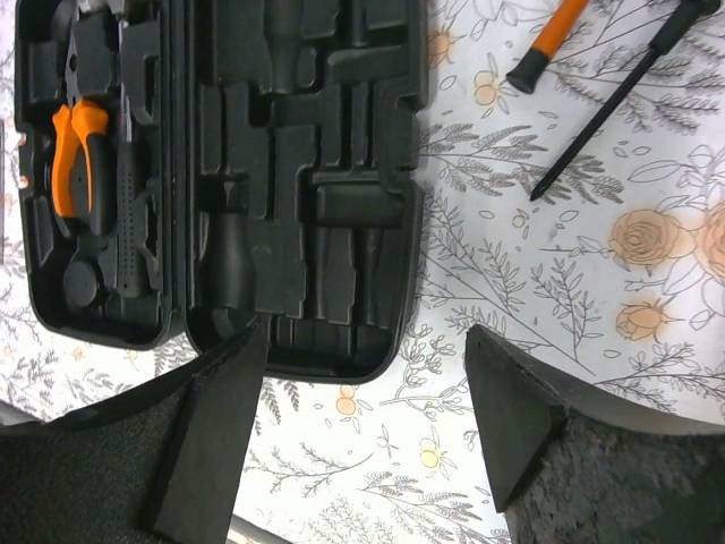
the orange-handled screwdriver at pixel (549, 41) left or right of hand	Right
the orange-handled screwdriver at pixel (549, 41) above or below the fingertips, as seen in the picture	Above
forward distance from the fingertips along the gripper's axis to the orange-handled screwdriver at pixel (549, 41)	13.3cm
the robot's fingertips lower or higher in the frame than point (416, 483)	Higher
